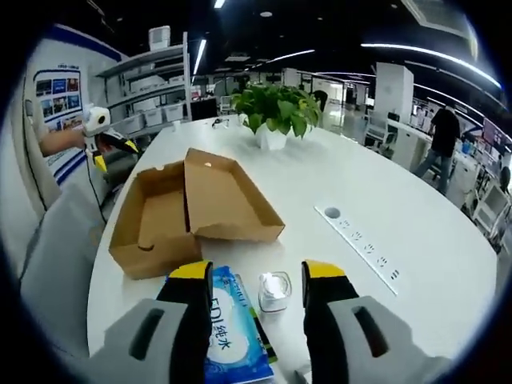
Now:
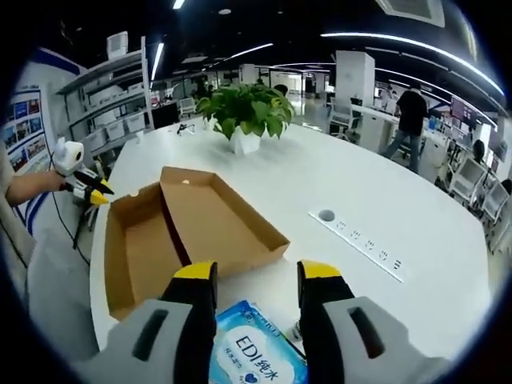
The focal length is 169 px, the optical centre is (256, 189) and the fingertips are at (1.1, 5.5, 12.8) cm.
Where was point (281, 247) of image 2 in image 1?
[275, 227]
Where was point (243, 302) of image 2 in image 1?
[225, 267]
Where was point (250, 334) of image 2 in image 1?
[220, 297]
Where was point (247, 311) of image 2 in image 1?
[225, 276]
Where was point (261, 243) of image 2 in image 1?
[258, 220]
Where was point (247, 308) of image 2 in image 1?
[226, 273]
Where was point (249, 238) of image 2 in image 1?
[251, 217]
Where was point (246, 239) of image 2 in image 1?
[248, 218]
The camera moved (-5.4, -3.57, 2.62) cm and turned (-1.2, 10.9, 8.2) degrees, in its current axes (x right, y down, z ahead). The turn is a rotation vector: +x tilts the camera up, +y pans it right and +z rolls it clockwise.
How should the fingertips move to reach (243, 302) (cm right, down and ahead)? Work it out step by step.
Same point in image 1: (225, 267)
Lens distortion: large, but it mostly cancels out here
Corrected for the turn = (225, 267) rotated by (1.2, -10.9, -8.2) degrees = (203, 272)
Shift in x = 203 − 243 = -40 px
Pixels from centre = 203 − 256 = -53 px
Depth = (focal length × move right − pixels from centre × move ahead) ÷ shift = (169 × (-5.4) − (-53) × 2.62) ÷ (-40) = (-912.6 − (-138.86)) ÷ (-40) = -773.74 ÷ (-40) = 19.3 cm
Right of the camera ≈ -1.8 cm
Down from the camera ≈ 15.5 cm
From the fingertips = (right, down, depth) − fingertips = (-1.8, 15.5, 19.3) − (1.1, 5.5, 12.8) = (-2.9, 10.0, 6.5) cm
If I closed now, would that point be between the fingertips? no
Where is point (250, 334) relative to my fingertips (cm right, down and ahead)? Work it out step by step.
Same point in image 1: (220, 297)
Lens distortion: large, but it mostly cancels out here
Corrected for the turn = (220, 297) rotated by (1.2, -10.9, -8.2) degrees = (202, 304)
Shift in x = 202 − 250 = -48 px
Pixels from centre = 202 − 256 = -54 px
Depth = (focal length × move right − pixels from centre × move ahead) ÷ shift = (169 × (-5.4) − (-54) × 2.62) ÷ (-48) = (-912.6 − (-141.48)) ÷ (-48) = -771.12 ÷ (-48) = 16.1 cm
Right of the camera ≈ -0.9 cm
Down from the camera ≈ 19.1 cm
From the fingertips = (right, down, depth) − fingertips = (-0.9, 19.1, 16.1) − (1.1, 5.5, 12.8) = (-2.0, 13.6, 3.3) cm
If I closed now, would that point be between the fingertips? no
